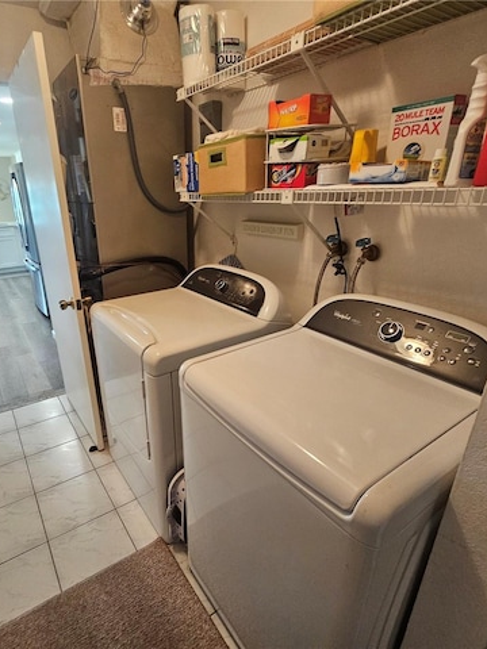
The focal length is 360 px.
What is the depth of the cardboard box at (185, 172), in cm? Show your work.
Edge pixels: (187, 152), (189, 193)
True size: about 18.5 cm
Size in the image = sqrt((189 - 187)^2 + (193 - 152)^2) = 41 px
Distance = focal length * true size / size in the image = 360 * 18.5 / 41 = 162.4 cm
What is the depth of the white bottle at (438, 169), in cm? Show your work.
Edge pixels: (442, 148), (435, 184)
True size: about 8.5 cm
Size in the image = sqrt((442 - 435)^2 + (184 - 148)^2) = 37 px
Distance = focal length * true size / size in the image = 360 * 8.5 / 37 = 82.7 cm
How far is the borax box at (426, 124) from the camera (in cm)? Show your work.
Edge pixels: (390, 114), (465, 114)
True size: about 18.9 cm
Size in the image = 465 - 390 = 75 px
Distance = focal length * true size / size in the image = 360 * 18.9 / 75 = 90.7 cm
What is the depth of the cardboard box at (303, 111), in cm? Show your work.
Edge pixels: (268, 113), (331, 108)
True size: about 19.7 cm
Size in the image = sqrt((331 - 268)^2 + (113 - 108)^2) = 63 px
Distance = focal length * true size / size in the image = 360 * 19.7 / 63 = 112.6 cm
